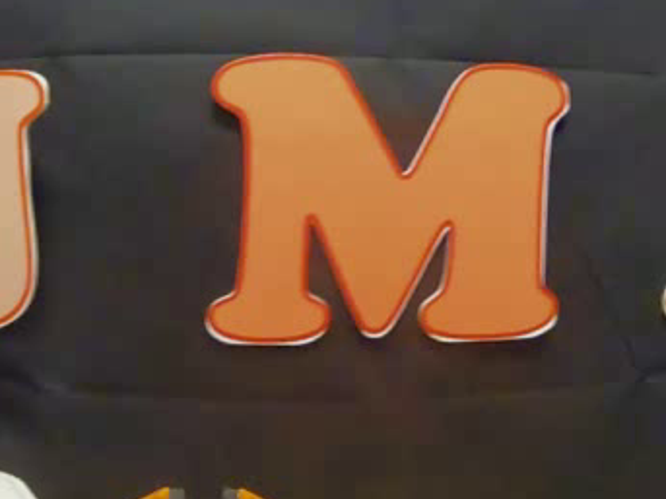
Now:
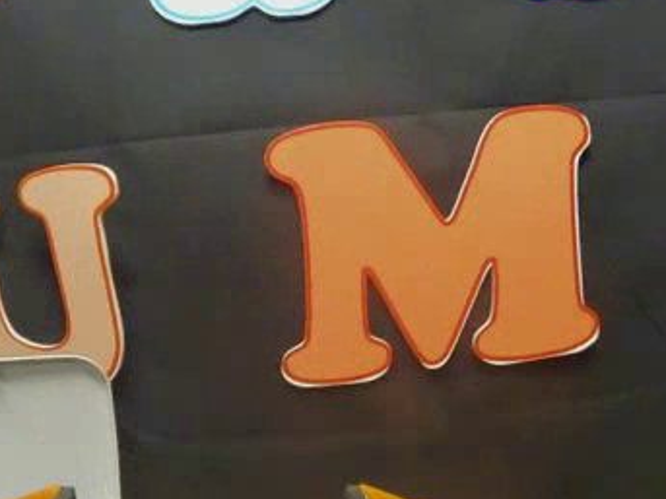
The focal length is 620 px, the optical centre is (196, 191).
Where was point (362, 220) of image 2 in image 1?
[311, 162]
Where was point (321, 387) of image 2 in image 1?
[248, 345]
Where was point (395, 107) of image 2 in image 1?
[360, 48]
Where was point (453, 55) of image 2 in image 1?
[429, 3]
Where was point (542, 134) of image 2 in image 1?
[516, 95]
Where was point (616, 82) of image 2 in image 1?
[600, 55]
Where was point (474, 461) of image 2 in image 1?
[405, 443]
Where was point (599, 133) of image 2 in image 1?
[577, 103]
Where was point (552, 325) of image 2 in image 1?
[507, 303]
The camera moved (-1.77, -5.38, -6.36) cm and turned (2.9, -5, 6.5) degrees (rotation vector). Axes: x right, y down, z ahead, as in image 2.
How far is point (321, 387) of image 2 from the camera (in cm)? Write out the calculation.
Same point in image 1: (248, 345)
Lens distortion: too large to triangulate
Depth by eye ≈ 67.6 cm
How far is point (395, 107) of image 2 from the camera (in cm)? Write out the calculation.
Same point in image 1: (360, 48)
Lens distortion: too large to triangulate
Depth by eye ≈ 69.4 cm
